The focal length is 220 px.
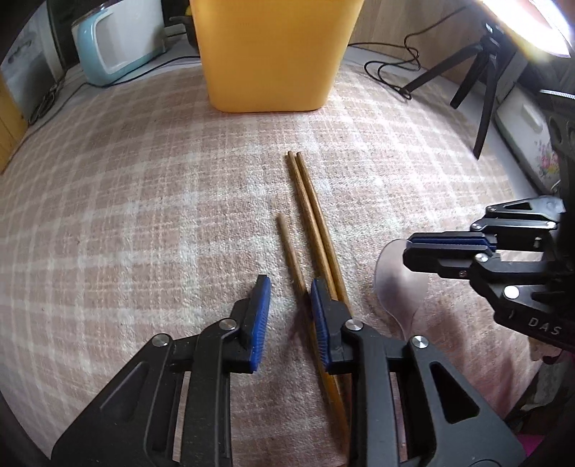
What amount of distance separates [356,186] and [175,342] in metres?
0.16

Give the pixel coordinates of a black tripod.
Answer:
[474, 75]

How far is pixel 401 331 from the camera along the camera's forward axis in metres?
0.12

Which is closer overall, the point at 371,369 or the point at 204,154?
the point at 371,369

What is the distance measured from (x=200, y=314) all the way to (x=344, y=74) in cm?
32.4

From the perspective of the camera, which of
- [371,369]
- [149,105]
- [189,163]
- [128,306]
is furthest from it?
[149,105]

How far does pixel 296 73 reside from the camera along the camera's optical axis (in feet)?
0.50

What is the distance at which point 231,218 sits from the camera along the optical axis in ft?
0.47

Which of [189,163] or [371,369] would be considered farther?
[189,163]

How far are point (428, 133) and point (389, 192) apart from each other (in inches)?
5.44

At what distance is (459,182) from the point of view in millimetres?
191

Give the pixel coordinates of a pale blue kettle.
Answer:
[119, 43]

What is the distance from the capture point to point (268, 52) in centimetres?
12.8

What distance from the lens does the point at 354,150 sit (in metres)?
0.18

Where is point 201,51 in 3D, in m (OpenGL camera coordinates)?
(-0.070, 0.141, -0.126)

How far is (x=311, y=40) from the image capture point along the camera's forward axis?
0.12 metres

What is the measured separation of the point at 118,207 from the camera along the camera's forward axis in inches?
5.30

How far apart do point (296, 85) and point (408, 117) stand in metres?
0.16

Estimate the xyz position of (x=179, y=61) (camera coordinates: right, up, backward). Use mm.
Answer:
(-165, 251, -235)
